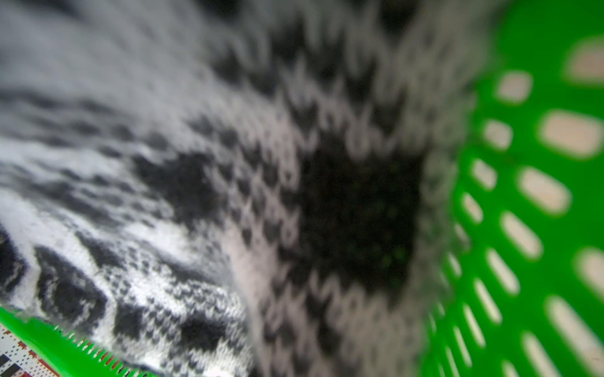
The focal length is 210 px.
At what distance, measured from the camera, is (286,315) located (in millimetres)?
95

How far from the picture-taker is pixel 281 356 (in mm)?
88

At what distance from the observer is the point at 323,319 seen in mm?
95

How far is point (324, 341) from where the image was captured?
0.064 meters

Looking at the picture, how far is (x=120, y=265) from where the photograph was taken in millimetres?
107
